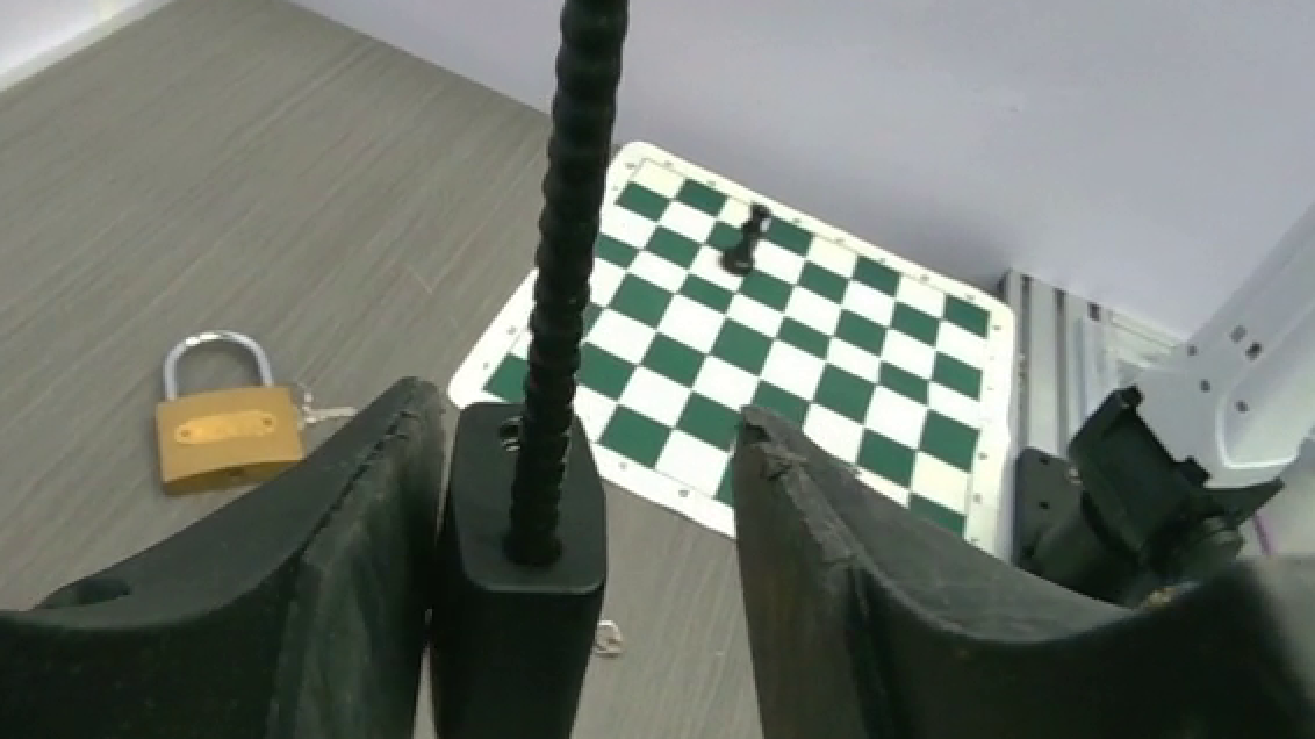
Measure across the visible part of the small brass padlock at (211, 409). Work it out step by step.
Real span ≈ 6.7 cm
Endpoints: (157, 417), (293, 399)
Apparent span = sqrt((293 - 157)^2 + (417 - 399)^2) = 137 px
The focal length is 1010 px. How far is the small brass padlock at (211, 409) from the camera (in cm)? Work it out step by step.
Distance from the camera = focal length * real span / apparent span = 1010 * 6.7 / 137 = 49.4 cm
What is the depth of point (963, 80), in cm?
75.5
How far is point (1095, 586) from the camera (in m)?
0.549
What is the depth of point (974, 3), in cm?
72.0
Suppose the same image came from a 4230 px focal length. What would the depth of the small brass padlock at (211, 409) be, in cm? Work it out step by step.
Distance from the camera = focal length * real span / apparent span = 4230 * 6.7 / 137 = 206.9 cm
